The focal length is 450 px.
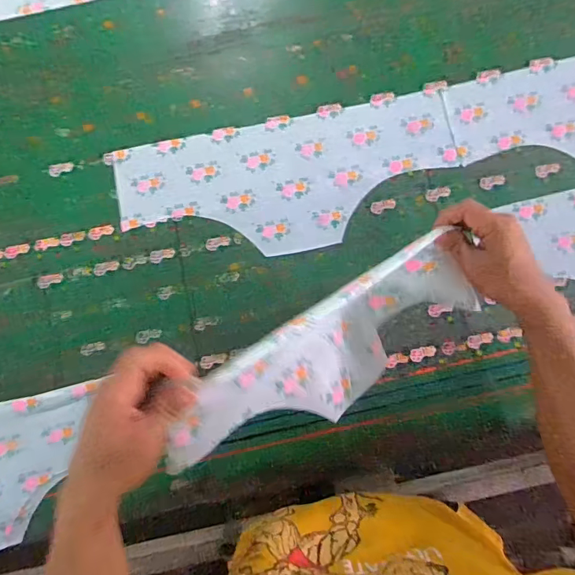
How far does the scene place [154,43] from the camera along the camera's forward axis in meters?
0.65

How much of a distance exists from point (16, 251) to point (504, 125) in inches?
26.93

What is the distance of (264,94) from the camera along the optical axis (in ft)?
2.07

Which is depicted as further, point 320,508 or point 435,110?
point 435,110

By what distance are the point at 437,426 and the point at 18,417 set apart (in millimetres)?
540

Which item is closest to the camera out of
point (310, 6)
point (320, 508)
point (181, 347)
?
point (320, 508)

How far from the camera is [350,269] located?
23.73 inches

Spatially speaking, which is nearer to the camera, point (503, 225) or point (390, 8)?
point (503, 225)

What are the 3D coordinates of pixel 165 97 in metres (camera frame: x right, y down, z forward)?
(-0.172, -0.267, 0.634)

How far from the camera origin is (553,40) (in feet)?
2.12

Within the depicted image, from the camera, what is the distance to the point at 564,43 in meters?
0.64

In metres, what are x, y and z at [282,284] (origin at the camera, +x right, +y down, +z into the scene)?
(-0.008, -0.003, 0.595)

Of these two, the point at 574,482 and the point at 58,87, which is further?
the point at 58,87

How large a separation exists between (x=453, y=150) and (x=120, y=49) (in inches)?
19.24

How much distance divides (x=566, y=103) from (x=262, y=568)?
0.68 m

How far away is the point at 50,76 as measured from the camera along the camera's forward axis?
2.080 feet

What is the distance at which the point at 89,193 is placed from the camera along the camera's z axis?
0.61 meters

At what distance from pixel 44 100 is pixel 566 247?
2.424ft

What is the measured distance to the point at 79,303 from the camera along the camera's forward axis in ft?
1.92

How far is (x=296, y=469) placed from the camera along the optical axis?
0.59 m

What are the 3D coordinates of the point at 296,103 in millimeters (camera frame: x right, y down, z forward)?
(12, -256, 632)

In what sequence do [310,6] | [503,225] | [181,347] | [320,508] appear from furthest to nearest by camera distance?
[310,6], [181,347], [320,508], [503,225]

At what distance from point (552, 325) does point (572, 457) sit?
0.13 m
